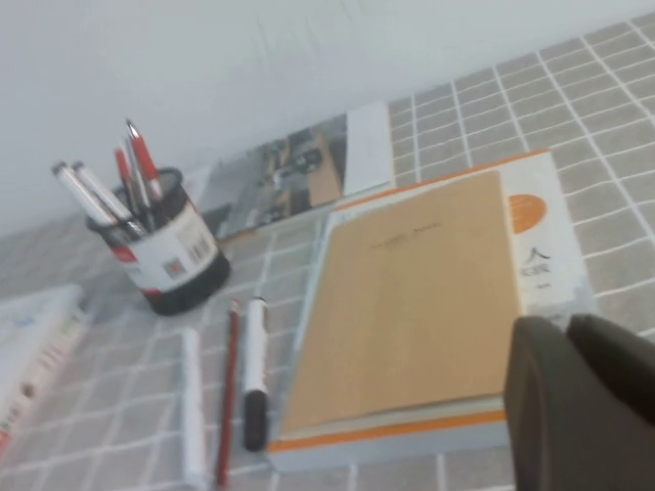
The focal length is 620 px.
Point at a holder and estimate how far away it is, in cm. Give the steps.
Position in the image: (175, 257)
Edge pixels: (141, 211), (199, 303)
Apparent span = sqrt((199 - 141)^2 + (303 - 211)^2) = 109 px
Real span: about 9.7 cm
Depth = focal length * real span / apparent span = 620 * 9.7 / 109 = 55.2 cm
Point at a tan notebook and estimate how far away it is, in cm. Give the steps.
Position in the image: (409, 297)
Edge pixels: (309, 317), (516, 287)
Apparent span = sqrt((516 - 309)^2 + (317 - 287)^2) = 209 px
Real span: about 13.7 cm
Depth = focal length * real span / apparent span = 620 * 13.7 / 209 = 40.6 cm
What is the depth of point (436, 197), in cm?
46.8
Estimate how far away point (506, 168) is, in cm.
48.4
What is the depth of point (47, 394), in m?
0.531
